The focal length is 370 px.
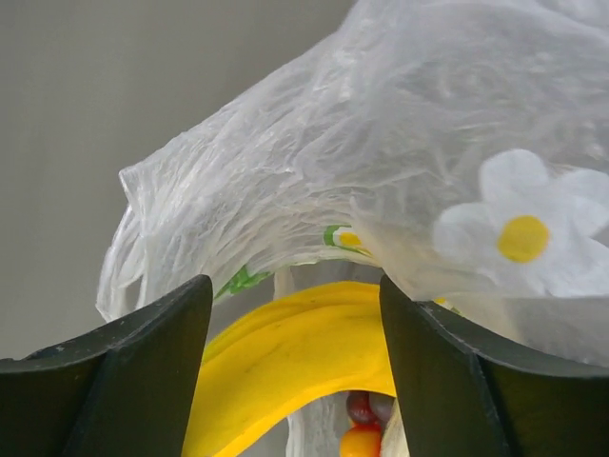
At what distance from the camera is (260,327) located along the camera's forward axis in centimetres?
16.0

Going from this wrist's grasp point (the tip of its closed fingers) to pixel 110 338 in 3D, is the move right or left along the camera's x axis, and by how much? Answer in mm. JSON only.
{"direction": "left", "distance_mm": 40}

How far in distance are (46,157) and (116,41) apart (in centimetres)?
10.3

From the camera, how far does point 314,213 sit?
7.39 inches

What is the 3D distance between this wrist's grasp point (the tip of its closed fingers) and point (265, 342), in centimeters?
2.9

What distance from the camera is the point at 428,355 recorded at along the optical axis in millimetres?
94

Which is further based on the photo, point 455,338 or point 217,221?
point 217,221

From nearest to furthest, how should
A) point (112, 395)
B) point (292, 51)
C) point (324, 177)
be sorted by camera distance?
point (112, 395) → point (324, 177) → point (292, 51)

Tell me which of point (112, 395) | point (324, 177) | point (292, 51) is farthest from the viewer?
point (292, 51)

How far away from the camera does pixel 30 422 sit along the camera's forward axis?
54 millimetres

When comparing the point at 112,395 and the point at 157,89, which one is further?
the point at 157,89

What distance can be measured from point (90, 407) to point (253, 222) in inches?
5.15

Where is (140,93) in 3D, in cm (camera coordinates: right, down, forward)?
(-11.6, -9.8, 26.2)

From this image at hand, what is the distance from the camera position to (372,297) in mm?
170

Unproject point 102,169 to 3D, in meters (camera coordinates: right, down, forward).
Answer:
(-0.149, -0.046, 0.273)

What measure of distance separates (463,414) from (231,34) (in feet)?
0.83

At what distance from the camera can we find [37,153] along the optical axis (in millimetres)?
282

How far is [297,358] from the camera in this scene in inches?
5.98

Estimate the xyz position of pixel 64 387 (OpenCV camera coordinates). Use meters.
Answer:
(-0.037, 0.024, 0.056)

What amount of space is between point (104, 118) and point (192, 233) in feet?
0.48

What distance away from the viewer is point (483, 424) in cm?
6.6

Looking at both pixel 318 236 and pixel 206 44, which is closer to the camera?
pixel 318 236

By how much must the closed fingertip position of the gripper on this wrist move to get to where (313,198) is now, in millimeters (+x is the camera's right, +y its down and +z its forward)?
(8, -36, 35)

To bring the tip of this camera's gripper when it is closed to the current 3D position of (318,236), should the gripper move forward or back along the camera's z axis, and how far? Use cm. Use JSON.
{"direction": "forward", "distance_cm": 4.5}

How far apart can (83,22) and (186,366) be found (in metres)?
0.27

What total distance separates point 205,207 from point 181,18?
6.01 inches

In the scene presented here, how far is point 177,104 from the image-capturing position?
0.847ft
